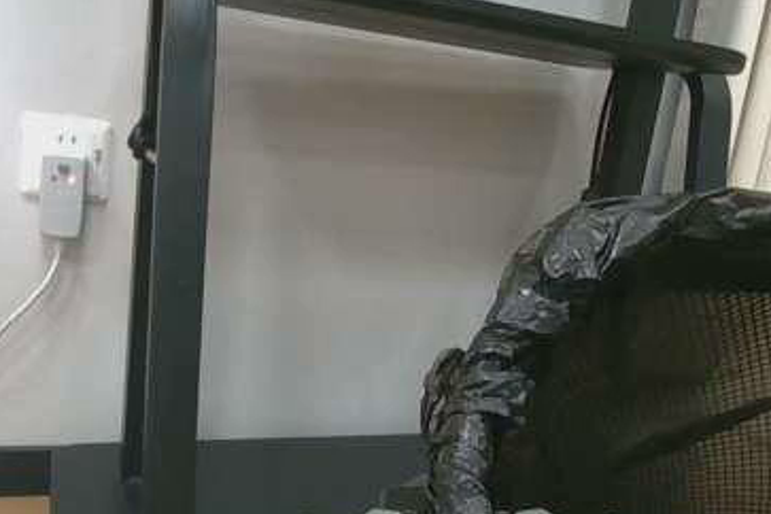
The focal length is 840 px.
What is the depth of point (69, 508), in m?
0.795
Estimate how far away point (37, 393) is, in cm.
94.5
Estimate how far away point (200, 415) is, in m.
1.014
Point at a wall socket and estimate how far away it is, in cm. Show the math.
Pixel: (64, 132)
Edges: (21, 153), (110, 159)
Size in the image = √((110 − 21)² + (159 − 153)²) = 89 px
Actual size ≈ 8.8 cm
Distance = focal length × actual size ÷ size in the image = 840 × 8.8 ÷ 89 = 83.1 cm
